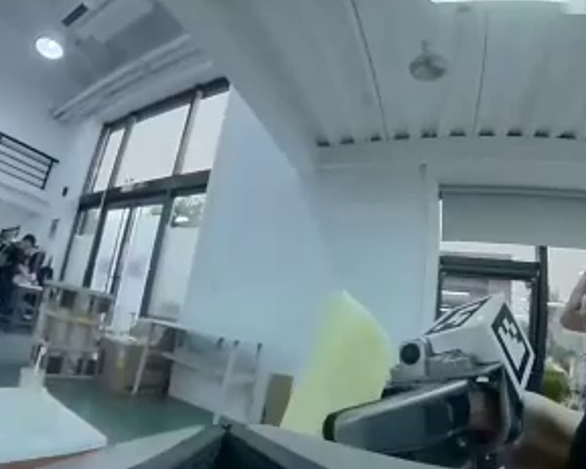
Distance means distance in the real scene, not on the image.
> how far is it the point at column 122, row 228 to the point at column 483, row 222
186.7 in.
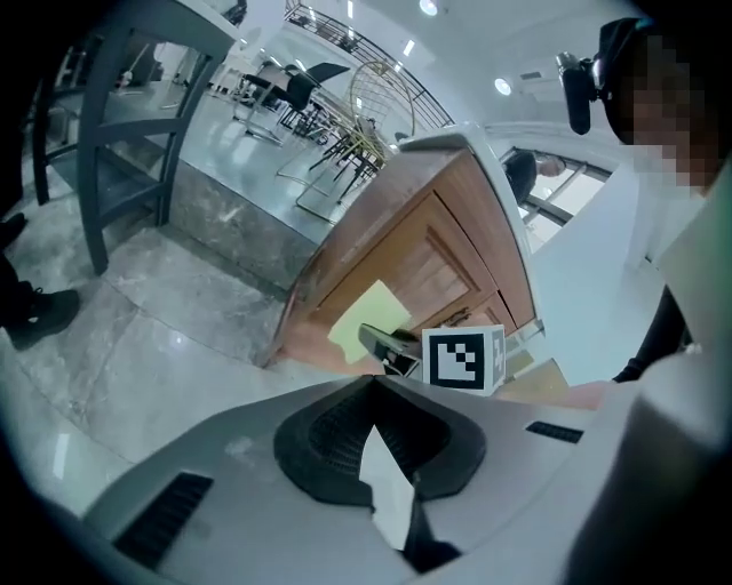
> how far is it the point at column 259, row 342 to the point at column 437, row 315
23.3 in.
